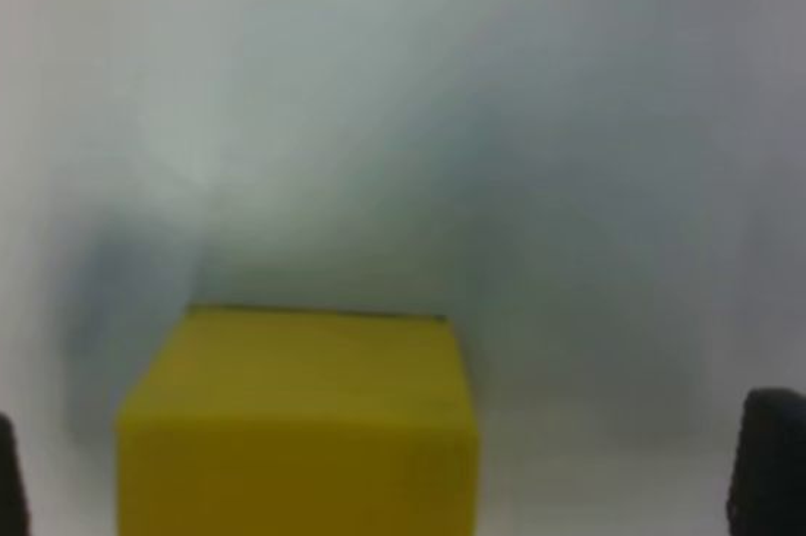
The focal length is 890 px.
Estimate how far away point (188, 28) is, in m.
0.127
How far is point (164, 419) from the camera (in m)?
0.090
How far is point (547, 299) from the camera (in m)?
0.132
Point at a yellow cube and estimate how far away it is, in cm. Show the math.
Position in the image: (296, 432)
Edge pixels: (117, 439), (477, 439)
Size in the image = 477 - 117 = 360 px
Actual size ~ 3.6 cm
Distance from the camera = focal length * actual size / size in the image = 890 * 3.6 / 360 = 8.9 cm
